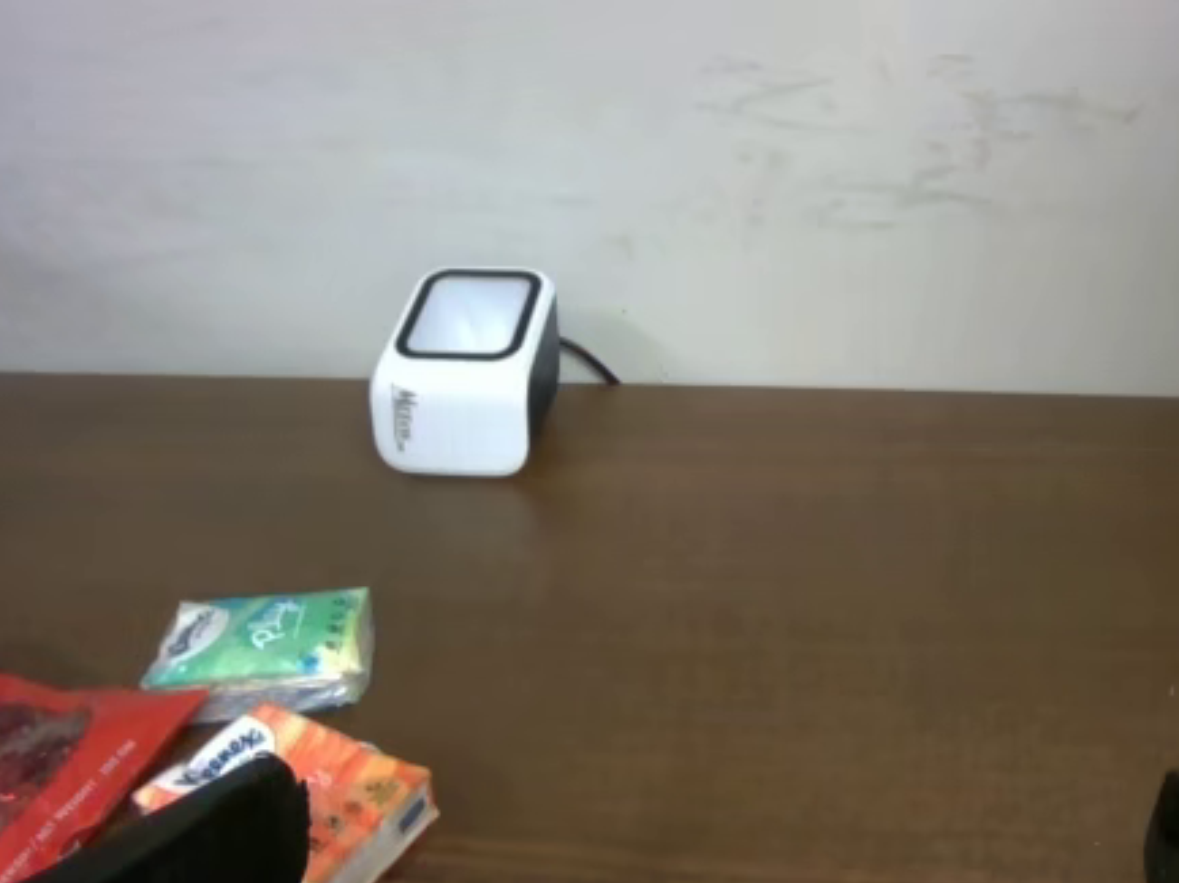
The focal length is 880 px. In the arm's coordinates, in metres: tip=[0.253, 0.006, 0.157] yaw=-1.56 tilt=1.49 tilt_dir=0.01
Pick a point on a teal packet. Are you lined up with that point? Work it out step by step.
Teal packet: pixel (281, 647)
Spot straight below the gripper: below the picture
Gap right in the picture ≈ -0.167 m
Gap up in the picture ≈ 0.194 m
Picture right, in the arm's axes = (cos(yaw), sin(yaw)) = (cos(-1.56), sin(-1.56)) = (0.011, -1.000)
Picture up, in the arm's axes = (-sin(yaw), cos(yaw)) = (1.000, 0.011)
Move = gap right * picture right + gap up * picture up = -0.167 * (0.011, -1.000) + 0.194 * (1.000, 0.011) = (0.192, 0.169) m
Target = tip + move = (0.253, 0.006) + (0.192, 0.169) = (0.445, 0.175) m
Distance to move = sqrt(0.192^2 + 0.169^2) = 0.256 m
Lined up (within 0.02 m)? 0.256 >= 0.02, so no
